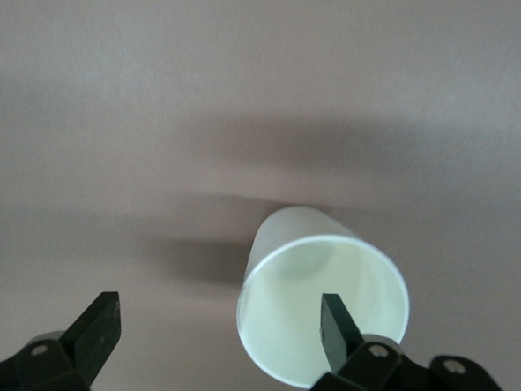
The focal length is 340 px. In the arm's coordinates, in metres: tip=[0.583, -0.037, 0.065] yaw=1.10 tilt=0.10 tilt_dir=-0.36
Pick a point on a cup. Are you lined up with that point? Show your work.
Cup: pixel (304, 258)
Going straight down, the gripper lands at: (225, 254)
Error right in the picture ≈ 0.054 m
Error up in the picture ≈ -0.002 m
Picture right, in the arm's axes = (cos(yaw), sin(yaw)) = (cos(1.10), sin(1.10)) = (0.454, 0.891)
Picture up, in the arm's axes = (-sin(yaw), cos(yaw)) = (-0.891, 0.454)
Move = error right * picture right + error up * picture up = 0.054 * (0.454, 0.891) + (-0.002) * (-0.891, 0.454) = (0.026, 0.047) m
Target = tip + move = (0.583, -0.037) + (0.026, 0.047) = (0.609, 0.010) m
Length of the move = sqrt(0.026^2 + 0.047^2) = 0.054 m
Lined up (within 0.02 m)? 0.054 >= 0.02, so no
